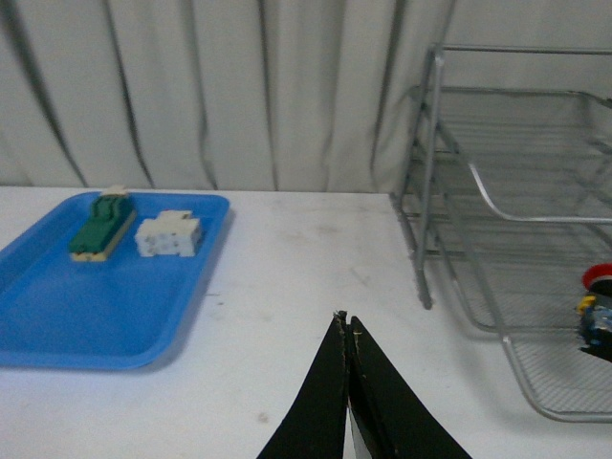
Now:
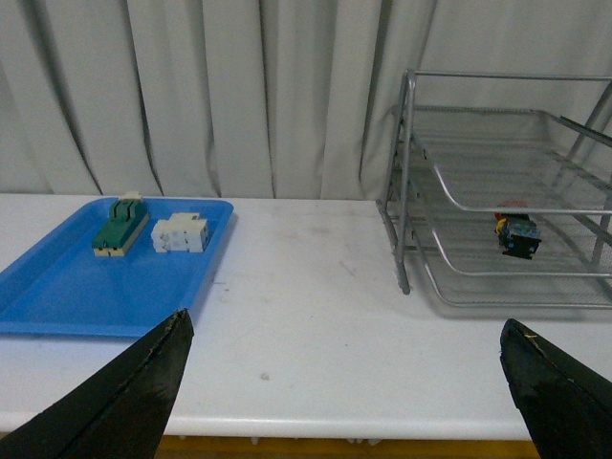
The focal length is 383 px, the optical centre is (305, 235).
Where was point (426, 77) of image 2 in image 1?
[453, 53]
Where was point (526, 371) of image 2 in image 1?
on the gripper
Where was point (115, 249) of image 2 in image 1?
[94, 253]
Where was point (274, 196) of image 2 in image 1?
[276, 188]
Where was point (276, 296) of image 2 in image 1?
[278, 312]
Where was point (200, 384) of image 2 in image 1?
[186, 428]
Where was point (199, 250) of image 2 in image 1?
[190, 254]
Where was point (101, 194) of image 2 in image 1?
[85, 186]
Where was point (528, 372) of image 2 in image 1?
on the gripper
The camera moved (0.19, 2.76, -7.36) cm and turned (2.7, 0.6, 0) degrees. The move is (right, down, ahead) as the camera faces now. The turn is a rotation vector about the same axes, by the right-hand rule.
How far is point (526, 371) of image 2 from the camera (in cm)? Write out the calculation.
Same point in image 1: it moves with the camera, so can't triangulate
Depth ~ 8.7 cm
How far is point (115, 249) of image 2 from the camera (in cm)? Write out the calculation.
Same point in image 1: (94, 253)
Lens distortion: small
With the camera's turn undone = (94, 253) rotated by (-2.7, -0.6, 0) degrees = (88, 271)
Parallax in x = 88 - 115 = -27 px
Pixels from centre = 88 - 305 = -217 px
Depth = (focal length * move right - pixels from centre * move ahead) / parallax = (383 * 0.19 - (-217) * (-7.36)) / (-27) = (72.77 - 1597.12) / (-27) = -1524.35 / (-27) = 56.5 cm
